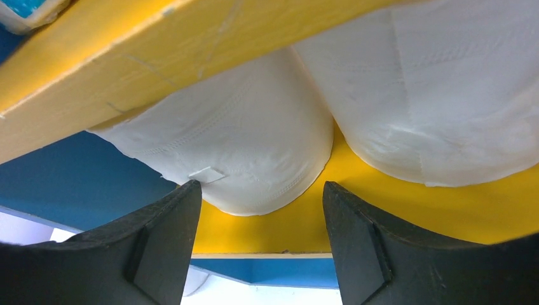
Q1. Would the plain white roll located at <236, 133> need a longer hook than the white paper towel roll located at <423, 70> to pull it in to the camera?
A1. Yes.

Q2. If the white paper towel roll located at <423, 70> were mistakenly moved to exactly where the plain white roll located at <236, 133> is, would it shift to the right or left?
A2. Left.

Q3. Looking at the front of a transparency of this image, is the plain white roll located at <236, 133> on the left or right of the white paper towel roll located at <423, 70>?
A3. Left.

Q4. Suppose both were swapped for identical balls at the same spots. Which ball would appear tinier, the plain white roll located at <236, 133> or the white paper towel roll located at <423, 70>?
A4. The plain white roll.

